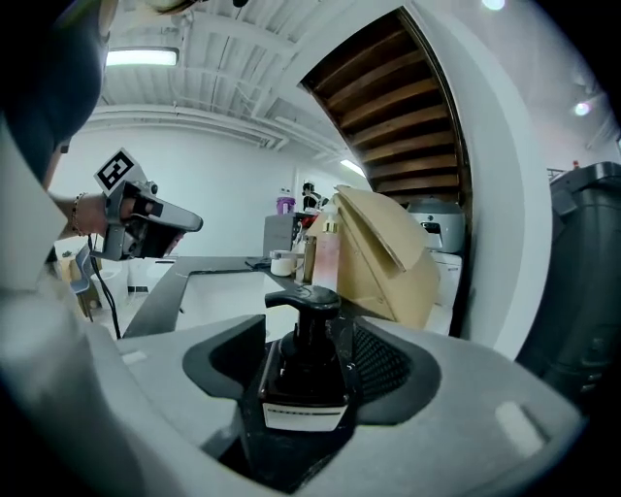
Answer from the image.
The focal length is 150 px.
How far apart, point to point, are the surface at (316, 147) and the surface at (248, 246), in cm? 221.5cm
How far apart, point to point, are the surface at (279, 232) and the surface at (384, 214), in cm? 76.1cm
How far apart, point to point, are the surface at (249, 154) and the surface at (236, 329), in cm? 287.7cm
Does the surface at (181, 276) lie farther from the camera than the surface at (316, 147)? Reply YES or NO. NO
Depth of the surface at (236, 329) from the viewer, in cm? 7.5cm
